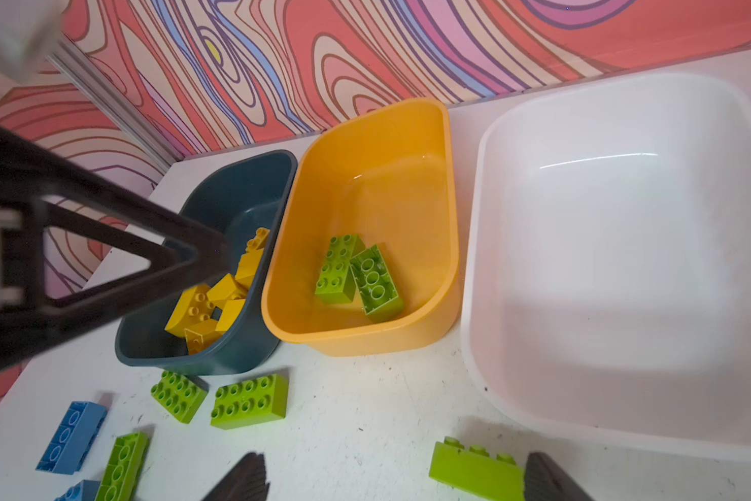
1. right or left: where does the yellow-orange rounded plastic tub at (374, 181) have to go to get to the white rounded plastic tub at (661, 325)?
right
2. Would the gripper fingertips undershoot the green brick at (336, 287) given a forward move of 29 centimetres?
no
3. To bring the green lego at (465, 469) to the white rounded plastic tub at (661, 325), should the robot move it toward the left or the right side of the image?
right
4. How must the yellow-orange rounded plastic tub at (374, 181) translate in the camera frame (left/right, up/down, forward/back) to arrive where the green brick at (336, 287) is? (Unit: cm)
left 3.0 centimetres, then down 11.5 centimetres, then back 9.2 centimetres
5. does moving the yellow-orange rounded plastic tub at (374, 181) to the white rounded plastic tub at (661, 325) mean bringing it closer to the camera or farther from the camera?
closer
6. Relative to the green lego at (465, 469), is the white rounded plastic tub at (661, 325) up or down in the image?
up
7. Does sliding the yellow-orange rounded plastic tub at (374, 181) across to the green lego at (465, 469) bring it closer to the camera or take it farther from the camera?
closer
